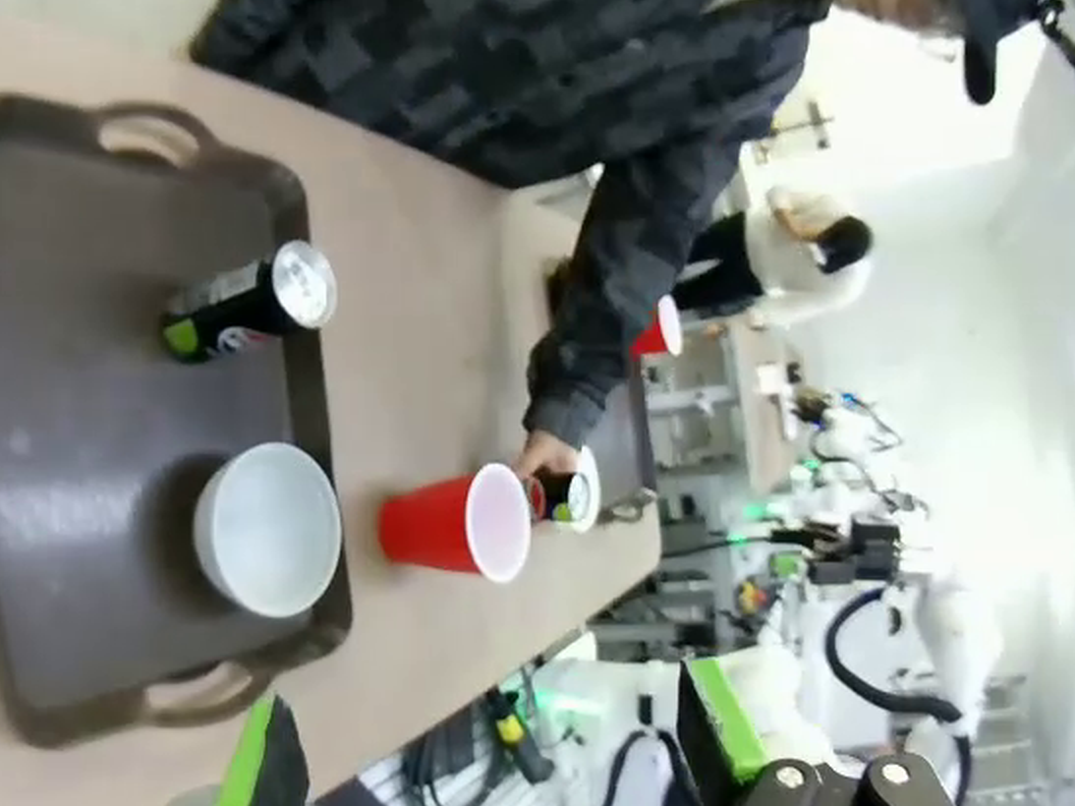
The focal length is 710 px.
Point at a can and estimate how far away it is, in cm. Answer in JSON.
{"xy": [266, 299], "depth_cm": 40.9}
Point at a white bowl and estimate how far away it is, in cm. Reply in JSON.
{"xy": [266, 518], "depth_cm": 50.9}
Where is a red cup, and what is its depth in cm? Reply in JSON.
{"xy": [462, 525], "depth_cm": 56.4}
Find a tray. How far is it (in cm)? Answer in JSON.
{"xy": [99, 437], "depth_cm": 42.3}
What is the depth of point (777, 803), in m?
0.082
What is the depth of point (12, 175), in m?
0.377
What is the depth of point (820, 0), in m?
0.533
